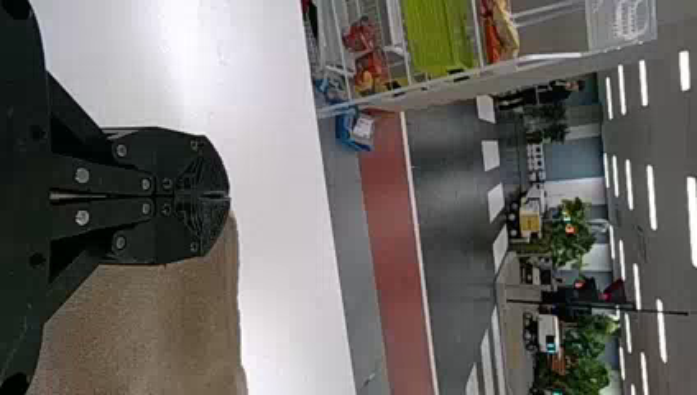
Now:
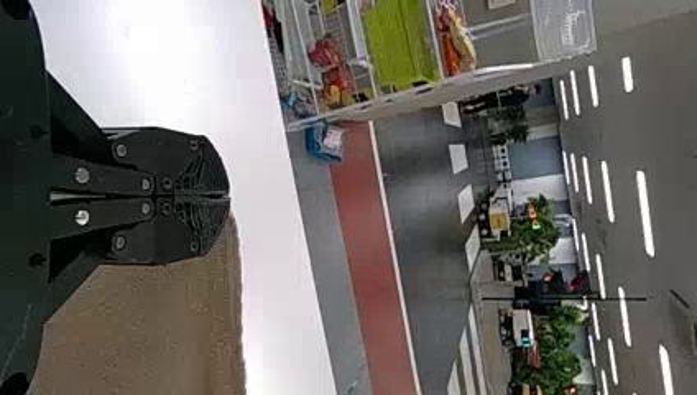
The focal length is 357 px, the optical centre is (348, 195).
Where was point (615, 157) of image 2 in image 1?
[663, 161]
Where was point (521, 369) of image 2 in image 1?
[545, 376]
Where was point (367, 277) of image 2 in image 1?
[390, 270]
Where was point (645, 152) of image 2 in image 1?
[694, 157]
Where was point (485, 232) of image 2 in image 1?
[514, 233]
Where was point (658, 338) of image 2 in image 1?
out of view
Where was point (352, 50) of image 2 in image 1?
[388, 36]
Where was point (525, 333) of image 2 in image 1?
[550, 339]
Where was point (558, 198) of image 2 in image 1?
[595, 202]
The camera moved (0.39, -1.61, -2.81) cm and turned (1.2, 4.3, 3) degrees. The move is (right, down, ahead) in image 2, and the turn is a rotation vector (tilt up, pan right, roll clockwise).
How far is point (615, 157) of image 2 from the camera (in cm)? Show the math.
Same point in image 1: (663, 161)
Lens distortion: small
With the camera's turn undone = (663, 161) rotated by (-1.2, -4.3, -3) degrees = (616, 156)
Disparity in x = 616 - 615 = 1 px, too small to triangulate
Depth by eye ≈ 635.5 cm
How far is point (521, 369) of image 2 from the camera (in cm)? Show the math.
Same point in image 1: (545, 376)
Lens distortion: small
With the camera's turn undone = (545, 376) rotated by (-1.2, -4.3, -3) degrees = (522, 369)
Disparity in x = 522 - 521 = 1 px, too small to triangulate
Depth by eye ≈ 871.0 cm
